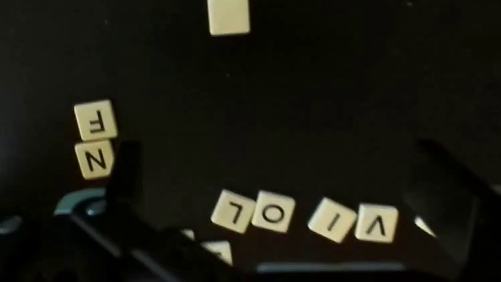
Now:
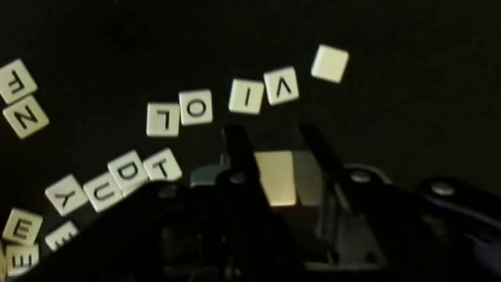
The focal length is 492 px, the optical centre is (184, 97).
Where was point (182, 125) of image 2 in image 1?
[251, 224]
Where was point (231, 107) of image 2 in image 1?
[311, 226]
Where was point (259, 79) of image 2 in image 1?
[354, 208]
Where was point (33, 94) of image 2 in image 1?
[110, 139]
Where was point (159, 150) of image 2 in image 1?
[218, 240]
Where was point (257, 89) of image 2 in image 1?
[347, 218]
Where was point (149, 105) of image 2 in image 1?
[224, 192]
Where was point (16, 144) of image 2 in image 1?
[77, 181]
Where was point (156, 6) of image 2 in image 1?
[270, 96]
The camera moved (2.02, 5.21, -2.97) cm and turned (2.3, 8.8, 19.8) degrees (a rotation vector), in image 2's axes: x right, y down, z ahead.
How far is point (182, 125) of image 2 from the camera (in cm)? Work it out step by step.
Same point in image 1: (251, 224)
Lens distortion: small
Without the rotation = (251, 224) rotated by (-2.3, -8.8, -19.8) degrees = (219, 225)
Shift in y = 225 - 125 = 100 px
Pixels from centre = 225 - 97 = 128 px
Depth = (focal length * move down - pixels from centre * move ahead) / shift = (492 * 5.21 - 128 * (-2.97)) / 100 = (2563.32 - (-380.16)) / 100 = 2943.48 / 100 = 29.4 cm
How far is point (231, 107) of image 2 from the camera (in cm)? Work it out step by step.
Same point in image 1: (311, 226)
Lens distortion: small
Without the rotation = (311, 226) rotated by (-2.3, -8.8, -19.8) degrees = (273, 205)
Shift in y = 205 - 107 = 98 px
Pixels from centre = 205 - 97 = 108 px
Depth = (focal length * move down - pixels from centre * move ahead) / shift = (492 * 5.21 - 108 * (-2.97)) / 98 = (2563.32 - (-320.76)) / 98 = 2884.08 / 98 = 29.4 cm
